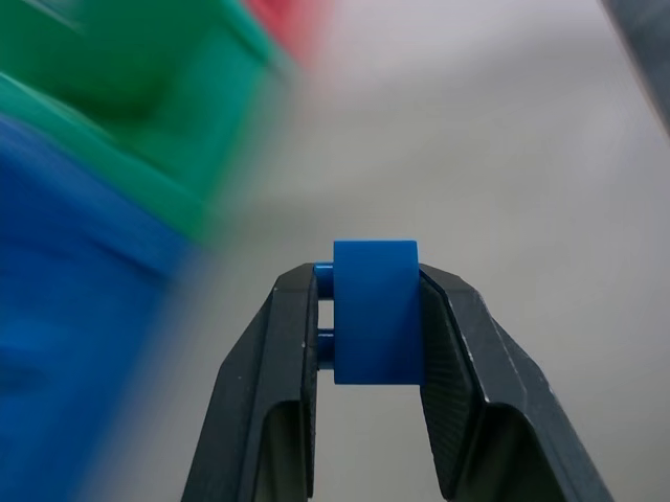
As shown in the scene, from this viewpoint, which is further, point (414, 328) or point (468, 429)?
point (414, 328)

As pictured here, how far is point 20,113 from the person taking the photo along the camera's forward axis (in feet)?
0.39

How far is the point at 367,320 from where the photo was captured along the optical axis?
8.5cm

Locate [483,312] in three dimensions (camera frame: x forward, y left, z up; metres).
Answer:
(0.071, -0.026, -0.010)

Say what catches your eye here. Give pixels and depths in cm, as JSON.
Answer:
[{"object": "small blue block", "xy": [374, 309], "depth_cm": 8.5}]

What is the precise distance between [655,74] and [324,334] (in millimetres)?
292

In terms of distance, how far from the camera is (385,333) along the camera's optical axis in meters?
0.08

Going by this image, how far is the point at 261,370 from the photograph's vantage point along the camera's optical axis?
0.06m

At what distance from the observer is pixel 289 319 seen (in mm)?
71

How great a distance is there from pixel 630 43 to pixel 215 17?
27.3 cm

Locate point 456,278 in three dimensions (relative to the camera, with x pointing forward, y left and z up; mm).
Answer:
(83, -25, -5)

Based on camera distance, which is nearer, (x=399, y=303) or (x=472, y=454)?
(x=472, y=454)

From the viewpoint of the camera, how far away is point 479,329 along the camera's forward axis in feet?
0.22

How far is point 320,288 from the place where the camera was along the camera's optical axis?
90 millimetres

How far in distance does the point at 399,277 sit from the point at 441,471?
1.45 inches

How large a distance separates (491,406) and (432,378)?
0.02 metres

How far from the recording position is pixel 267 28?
0.700 ft

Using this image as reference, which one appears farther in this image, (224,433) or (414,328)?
(414,328)
